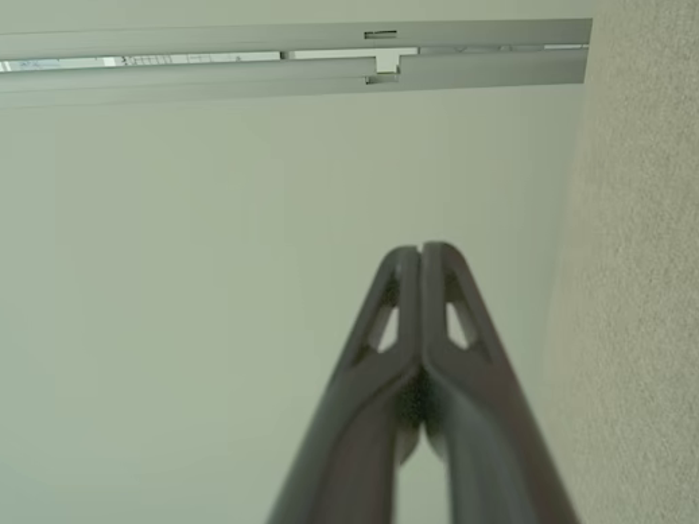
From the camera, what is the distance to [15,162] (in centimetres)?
73.4

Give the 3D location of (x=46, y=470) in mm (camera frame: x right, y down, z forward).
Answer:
(-448, 310, 1047)

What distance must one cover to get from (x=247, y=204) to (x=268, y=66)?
165 millimetres

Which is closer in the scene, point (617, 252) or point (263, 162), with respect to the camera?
point (617, 252)

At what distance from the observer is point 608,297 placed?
0.348 meters

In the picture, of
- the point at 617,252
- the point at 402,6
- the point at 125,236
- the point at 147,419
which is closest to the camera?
the point at 617,252

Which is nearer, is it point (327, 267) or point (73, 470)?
point (327, 267)

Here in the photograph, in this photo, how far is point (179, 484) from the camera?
105.6 cm

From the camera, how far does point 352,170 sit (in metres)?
0.740

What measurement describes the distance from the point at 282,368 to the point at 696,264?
27.94 inches

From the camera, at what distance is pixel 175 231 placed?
0.782 metres

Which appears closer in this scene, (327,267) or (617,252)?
(617,252)

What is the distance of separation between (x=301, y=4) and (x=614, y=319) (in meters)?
0.451

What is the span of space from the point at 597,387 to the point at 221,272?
1.751 feet

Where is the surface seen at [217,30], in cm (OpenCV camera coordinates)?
(-12.8, -22.6, 64.9)

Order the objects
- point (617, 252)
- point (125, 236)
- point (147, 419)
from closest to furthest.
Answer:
point (617, 252), point (125, 236), point (147, 419)

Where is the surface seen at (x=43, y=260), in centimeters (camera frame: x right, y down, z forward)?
(-35.7, -0.2, 81.0)

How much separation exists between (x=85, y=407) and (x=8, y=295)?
20.2 cm

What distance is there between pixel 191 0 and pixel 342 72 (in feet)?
0.527

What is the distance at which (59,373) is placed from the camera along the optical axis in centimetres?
92.0

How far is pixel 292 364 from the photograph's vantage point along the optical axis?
0.905 meters

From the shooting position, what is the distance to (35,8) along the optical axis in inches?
25.51

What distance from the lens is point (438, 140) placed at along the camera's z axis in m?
0.719
